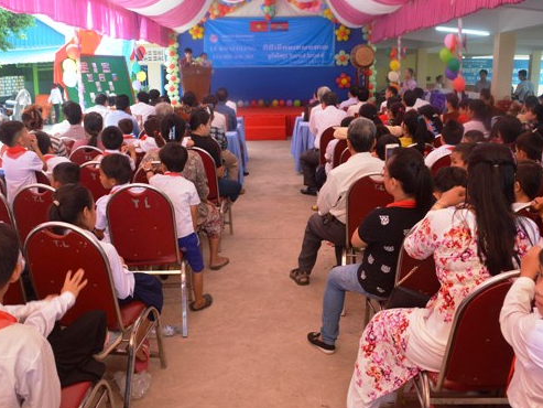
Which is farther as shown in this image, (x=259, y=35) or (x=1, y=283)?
(x=259, y=35)

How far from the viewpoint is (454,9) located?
6818 millimetres

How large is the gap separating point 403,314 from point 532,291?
580mm

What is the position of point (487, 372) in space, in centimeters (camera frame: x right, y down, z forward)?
(69, 54, 177)

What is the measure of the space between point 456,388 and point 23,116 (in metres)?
4.48

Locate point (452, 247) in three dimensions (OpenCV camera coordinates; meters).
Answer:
(0.61, 0.15, 1.85)

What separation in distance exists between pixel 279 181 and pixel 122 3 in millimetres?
3893

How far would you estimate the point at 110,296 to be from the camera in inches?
79.5

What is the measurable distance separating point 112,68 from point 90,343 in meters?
9.71

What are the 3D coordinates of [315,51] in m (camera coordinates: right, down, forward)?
(1.12, -3.90, 13.99)

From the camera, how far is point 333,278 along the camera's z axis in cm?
264

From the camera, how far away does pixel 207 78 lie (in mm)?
9410

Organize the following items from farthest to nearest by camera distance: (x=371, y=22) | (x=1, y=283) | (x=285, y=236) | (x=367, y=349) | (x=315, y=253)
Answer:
1. (x=371, y=22)
2. (x=285, y=236)
3. (x=315, y=253)
4. (x=367, y=349)
5. (x=1, y=283)

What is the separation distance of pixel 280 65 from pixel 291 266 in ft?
35.7

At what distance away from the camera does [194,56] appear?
46.7ft

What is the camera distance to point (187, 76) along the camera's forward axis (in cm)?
923

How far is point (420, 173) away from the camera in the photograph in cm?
232

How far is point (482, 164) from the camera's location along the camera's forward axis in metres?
1.86

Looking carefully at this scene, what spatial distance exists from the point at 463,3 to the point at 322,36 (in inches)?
305

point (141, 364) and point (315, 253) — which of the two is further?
point (315, 253)

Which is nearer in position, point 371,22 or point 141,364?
point 141,364

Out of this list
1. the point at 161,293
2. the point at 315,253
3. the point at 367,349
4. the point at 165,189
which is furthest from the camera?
the point at 315,253

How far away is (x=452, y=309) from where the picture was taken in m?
1.84
